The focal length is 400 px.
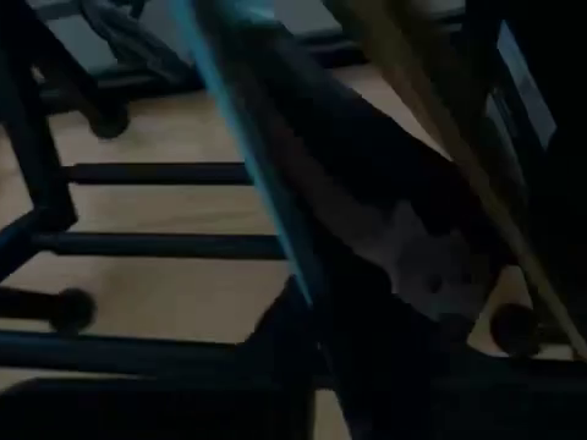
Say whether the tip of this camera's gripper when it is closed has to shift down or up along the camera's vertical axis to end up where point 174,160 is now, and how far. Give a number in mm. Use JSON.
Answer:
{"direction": "up", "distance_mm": 63}

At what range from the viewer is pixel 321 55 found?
29.5cm

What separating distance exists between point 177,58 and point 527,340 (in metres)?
0.293

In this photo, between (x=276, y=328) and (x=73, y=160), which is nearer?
(x=276, y=328)

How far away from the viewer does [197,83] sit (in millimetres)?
299

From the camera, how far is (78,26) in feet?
1.056

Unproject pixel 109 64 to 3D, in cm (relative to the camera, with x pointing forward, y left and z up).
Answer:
(31.1, 14.5, 12.3)

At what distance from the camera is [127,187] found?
285 mm

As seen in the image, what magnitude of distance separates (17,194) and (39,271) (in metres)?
0.063

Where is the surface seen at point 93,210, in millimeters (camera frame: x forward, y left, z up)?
(282, 143, 7)

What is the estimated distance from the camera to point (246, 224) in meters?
0.266

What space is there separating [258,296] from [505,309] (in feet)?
0.486

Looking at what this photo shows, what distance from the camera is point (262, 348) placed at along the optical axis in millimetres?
65

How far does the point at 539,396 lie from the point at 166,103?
0.311 metres

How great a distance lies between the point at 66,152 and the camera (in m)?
0.299

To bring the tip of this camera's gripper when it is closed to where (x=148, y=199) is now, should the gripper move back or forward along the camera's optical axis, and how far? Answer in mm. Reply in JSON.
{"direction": "forward", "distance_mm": 171}

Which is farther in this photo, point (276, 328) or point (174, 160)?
point (174, 160)

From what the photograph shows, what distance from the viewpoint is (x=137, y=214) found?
0.278 meters

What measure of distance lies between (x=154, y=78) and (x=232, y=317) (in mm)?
188

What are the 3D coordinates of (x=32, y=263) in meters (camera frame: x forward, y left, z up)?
(0.276, 0.183, -0.030)

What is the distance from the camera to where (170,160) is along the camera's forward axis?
11.31 inches

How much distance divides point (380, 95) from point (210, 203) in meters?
0.145

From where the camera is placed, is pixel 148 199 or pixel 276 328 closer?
pixel 276 328

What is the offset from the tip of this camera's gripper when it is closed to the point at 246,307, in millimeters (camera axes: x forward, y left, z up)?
(141, 41, -35)

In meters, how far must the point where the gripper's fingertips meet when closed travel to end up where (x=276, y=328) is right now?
0.039
